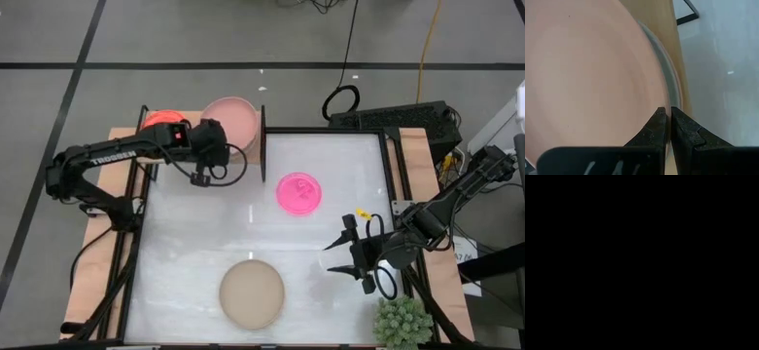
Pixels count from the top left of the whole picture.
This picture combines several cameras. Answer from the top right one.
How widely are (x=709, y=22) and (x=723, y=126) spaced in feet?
0.606

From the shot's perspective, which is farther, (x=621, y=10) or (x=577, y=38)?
(x=577, y=38)

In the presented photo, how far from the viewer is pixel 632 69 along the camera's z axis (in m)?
0.117

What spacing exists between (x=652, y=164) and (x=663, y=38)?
136mm

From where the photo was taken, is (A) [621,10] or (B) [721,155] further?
(A) [621,10]

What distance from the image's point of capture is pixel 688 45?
28.9 centimetres

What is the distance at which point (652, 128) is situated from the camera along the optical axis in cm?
7.3

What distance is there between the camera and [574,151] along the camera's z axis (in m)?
0.036

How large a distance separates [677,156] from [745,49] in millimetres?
233

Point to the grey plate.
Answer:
(669, 78)

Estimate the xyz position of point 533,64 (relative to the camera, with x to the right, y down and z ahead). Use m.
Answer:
(-0.106, -0.023, 0.163)

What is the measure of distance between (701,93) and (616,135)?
197mm

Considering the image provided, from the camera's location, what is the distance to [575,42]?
13.6cm

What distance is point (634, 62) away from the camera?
0.113 m

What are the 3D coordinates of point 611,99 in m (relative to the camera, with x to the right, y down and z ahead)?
(-0.025, 0.011, 0.136)

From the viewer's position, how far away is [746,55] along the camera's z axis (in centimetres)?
23.8

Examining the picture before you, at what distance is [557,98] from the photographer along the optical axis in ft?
0.538

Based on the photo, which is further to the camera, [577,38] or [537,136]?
[537,136]
